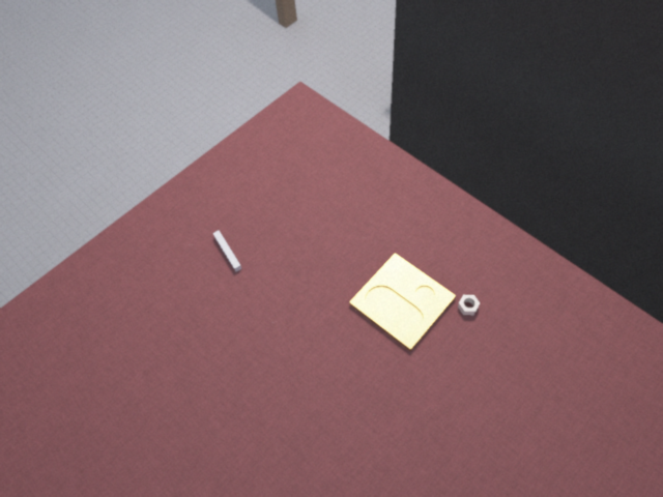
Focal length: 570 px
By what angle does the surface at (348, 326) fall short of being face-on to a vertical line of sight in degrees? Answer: 0 deg
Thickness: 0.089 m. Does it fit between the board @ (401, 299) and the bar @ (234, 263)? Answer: Yes
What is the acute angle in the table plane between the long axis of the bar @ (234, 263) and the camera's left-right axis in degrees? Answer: 58 deg
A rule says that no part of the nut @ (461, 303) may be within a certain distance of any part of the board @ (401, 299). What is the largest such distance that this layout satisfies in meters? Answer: 0.009 m
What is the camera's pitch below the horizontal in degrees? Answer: 59 deg
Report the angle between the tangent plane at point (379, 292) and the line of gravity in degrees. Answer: 88 deg
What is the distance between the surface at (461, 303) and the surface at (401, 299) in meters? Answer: 0.086 m
